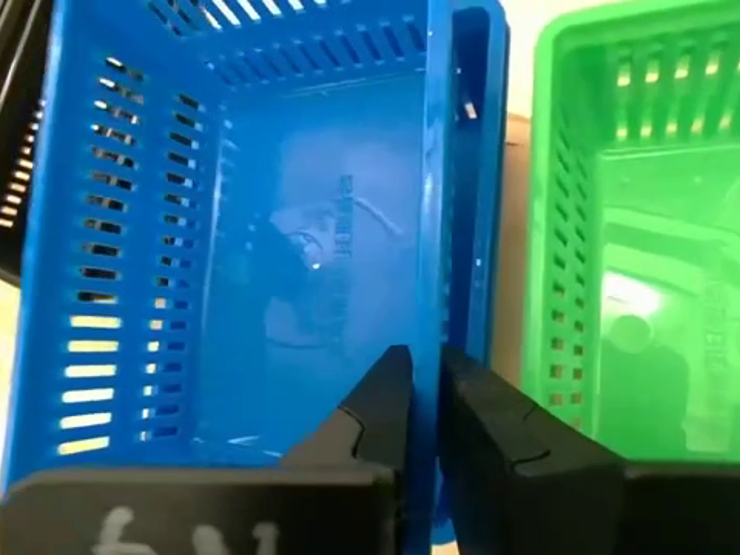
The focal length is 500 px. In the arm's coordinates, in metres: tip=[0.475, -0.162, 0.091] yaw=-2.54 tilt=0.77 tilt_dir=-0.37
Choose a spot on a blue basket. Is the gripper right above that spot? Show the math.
Blue basket: pixel (239, 248)
Spot straight below the gripper: (513, 385)
Error right in the picture: about -0.092 m
Error up in the picture: about 0.053 m
Picture right, in the arm's axes = (cos(yaw), sin(yaw)) = (cos(-2.54), sin(-2.54)) = (-0.824, -0.566)
Picture up, in the arm's axes = (-sin(yaw), cos(yaw)) = (0.566, -0.824)
Move = error right * picture right + error up * picture up = -0.092 * (-0.824, -0.566) + 0.053 * (0.566, -0.824) = (0.106, 0.008) m
Target = tip + move = (0.475, -0.162) + (0.106, 0.008) = (0.581, -0.154) m
Length of the move = sqrt(0.106^2 + 0.008^2) = 0.106 m
Lined up (within 0.02 m)? 0.106 >= 0.02, so no
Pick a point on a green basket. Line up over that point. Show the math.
Green basket: pixel (692, 332)
Spot straight below the gripper: (513, 385)
Error right in the picture: about 0.058 m
Error up in the picture: about 0.016 m
Picture right, in the arm's axes = (cos(yaw), sin(yaw)) = (cos(-2.54), sin(-2.54)) = (-0.824, -0.566)
Picture up, in the arm's axes = (-sin(yaw), cos(yaw)) = (0.566, -0.824)
Move = error right * picture right + error up * picture up = 0.058 * (-0.824, -0.566) + 0.016 * (0.566, -0.824) = (-0.039, -0.046) m
Target = tip + move = (0.475, -0.162) + (-0.039, -0.046) = (0.436, -0.208) m
Length of the move = sqrt((-0.039)^2 + (-0.046)^2) = 0.060 m
Lined up to begin with (within 0.02 m)? 0.060 >= 0.02, so no
